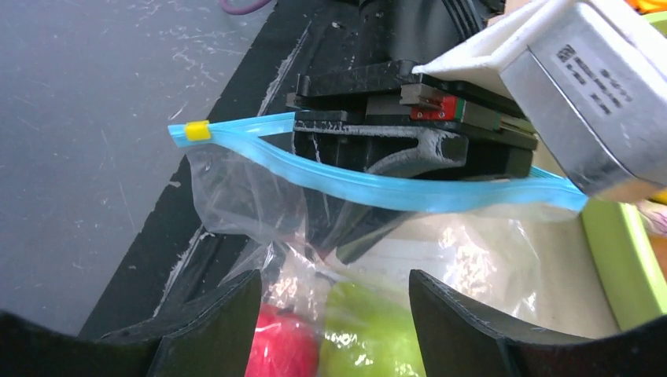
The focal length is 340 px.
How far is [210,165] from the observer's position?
299mm

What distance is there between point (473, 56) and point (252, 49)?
30.4 cm

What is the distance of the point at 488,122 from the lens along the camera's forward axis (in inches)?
4.90

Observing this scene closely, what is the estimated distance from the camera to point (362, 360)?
0.200m

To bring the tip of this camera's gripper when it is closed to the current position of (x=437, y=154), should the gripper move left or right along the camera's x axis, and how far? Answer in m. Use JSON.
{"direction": "right", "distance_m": 0.035}

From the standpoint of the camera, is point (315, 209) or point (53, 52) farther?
point (53, 52)

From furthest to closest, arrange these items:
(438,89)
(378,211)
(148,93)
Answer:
(148,93) > (378,211) > (438,89)

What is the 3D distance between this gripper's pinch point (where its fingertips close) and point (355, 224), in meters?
0.028

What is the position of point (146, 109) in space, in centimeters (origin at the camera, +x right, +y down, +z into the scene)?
(-19.1, -8.2, 33.5)

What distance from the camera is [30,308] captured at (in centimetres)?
27.2

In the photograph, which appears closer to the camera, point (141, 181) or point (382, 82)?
point (382, 82)

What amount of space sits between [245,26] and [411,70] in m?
0.312

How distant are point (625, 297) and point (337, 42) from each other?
1.047ft

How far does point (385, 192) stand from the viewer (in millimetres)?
131

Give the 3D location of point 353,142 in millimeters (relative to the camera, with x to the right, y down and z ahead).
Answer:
(6, -22, 151)

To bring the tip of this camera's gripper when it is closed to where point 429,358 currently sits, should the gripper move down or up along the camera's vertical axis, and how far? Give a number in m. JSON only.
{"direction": "down", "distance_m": 0.019}

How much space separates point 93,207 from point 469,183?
1.044ft

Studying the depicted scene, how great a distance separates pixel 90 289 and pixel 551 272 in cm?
36.6

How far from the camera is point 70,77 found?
1.174 ft

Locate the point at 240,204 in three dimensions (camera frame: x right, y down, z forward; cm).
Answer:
(-8.3, 1.0, 28.4)

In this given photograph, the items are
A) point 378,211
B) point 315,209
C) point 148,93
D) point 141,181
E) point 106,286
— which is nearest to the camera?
point 378,211

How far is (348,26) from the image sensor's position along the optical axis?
14.15 inches

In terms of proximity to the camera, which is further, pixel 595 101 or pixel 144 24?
pixel 144 24

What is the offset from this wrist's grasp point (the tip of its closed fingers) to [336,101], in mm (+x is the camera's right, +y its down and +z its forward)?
(1, -78, 13)

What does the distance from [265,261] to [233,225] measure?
45 mm

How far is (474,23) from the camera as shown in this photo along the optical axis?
5.59 inches

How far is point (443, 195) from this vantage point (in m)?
0.129
